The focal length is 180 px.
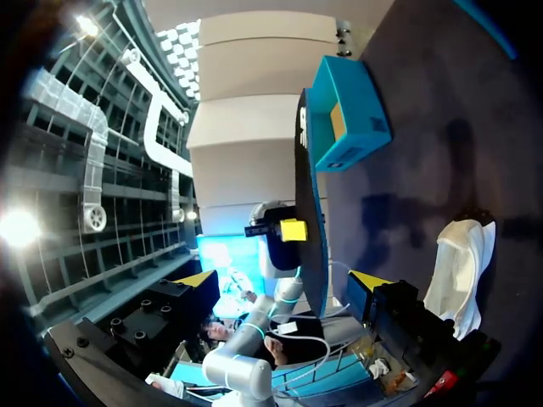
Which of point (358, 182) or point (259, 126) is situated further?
point (259, 126)

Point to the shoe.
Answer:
[457,262]

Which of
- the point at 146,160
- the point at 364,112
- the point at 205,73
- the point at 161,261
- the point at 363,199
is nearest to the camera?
the point at 364,112

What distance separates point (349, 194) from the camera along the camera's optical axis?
68.0 centimetres

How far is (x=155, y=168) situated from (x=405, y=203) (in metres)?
6.596

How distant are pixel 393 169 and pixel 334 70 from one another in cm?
31.9

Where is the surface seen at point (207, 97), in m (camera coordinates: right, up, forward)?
(-0.935, 1.368, 1.753)

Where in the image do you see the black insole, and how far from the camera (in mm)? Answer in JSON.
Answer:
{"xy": [310, 196], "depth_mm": 170}

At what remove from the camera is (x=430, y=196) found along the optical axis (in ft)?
0.922

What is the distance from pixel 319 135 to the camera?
0.739m

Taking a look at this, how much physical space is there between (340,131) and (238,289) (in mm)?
1734

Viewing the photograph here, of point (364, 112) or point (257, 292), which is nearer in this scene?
point (364, 112)

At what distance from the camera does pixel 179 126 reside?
5277 mm

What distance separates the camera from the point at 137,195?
4.064 m

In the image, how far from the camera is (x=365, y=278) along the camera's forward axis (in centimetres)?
9.8

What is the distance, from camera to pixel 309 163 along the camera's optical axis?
163 mm

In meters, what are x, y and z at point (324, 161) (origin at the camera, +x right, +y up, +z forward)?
(0.140, 0.160, 0.581)

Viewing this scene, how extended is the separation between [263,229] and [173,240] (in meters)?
7.226

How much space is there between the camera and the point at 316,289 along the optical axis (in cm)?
16.9
